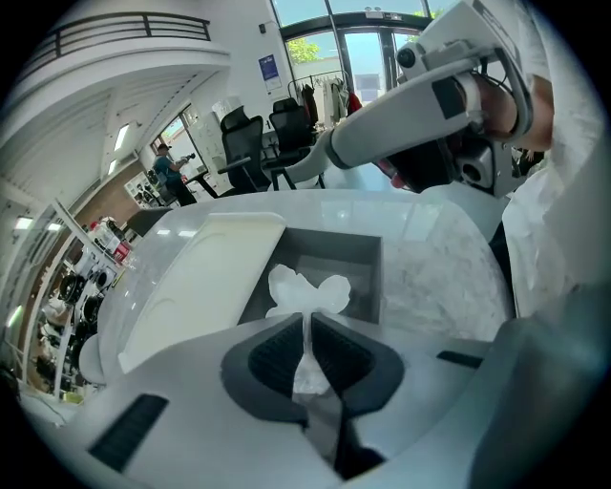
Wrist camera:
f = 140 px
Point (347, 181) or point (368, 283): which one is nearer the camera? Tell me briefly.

Closer: point (368, 283)

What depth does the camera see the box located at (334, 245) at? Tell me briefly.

17 centimetres, roughly.

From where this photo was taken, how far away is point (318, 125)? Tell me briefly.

Its depth is about 229 centimetres.

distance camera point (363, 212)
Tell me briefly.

Maybe 26 centimetres.

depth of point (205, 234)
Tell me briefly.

It's about 18 centimetres away.

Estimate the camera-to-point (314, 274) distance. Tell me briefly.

19 centimetres or so.

